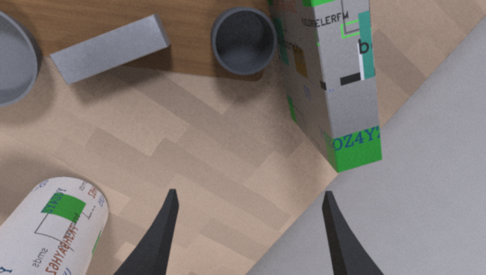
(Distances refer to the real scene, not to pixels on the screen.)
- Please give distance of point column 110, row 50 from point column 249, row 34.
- About 10.1 cm.
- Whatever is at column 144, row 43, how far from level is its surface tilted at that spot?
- About 0°.
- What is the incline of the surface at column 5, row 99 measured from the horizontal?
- About 75°.
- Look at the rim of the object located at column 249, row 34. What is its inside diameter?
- About 4.0 cm.
